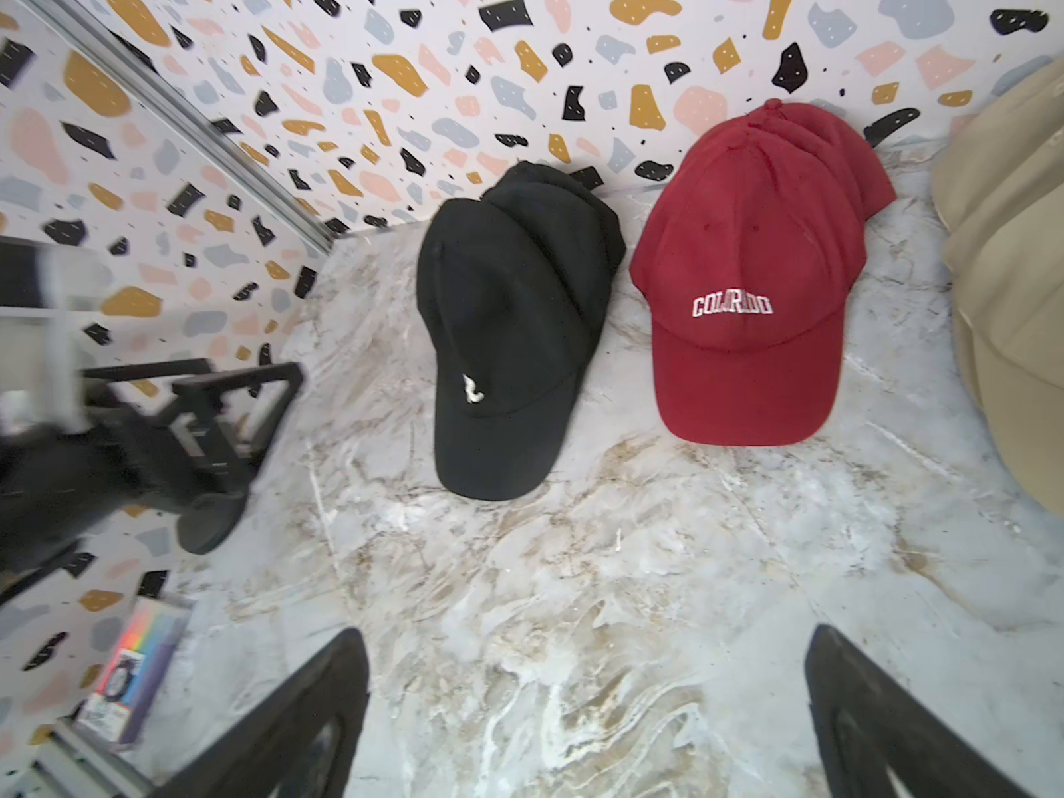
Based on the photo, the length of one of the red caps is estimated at thirty-one centimetres.
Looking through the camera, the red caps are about thirty-seven centimetres away.
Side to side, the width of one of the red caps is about nineteen centimetres.
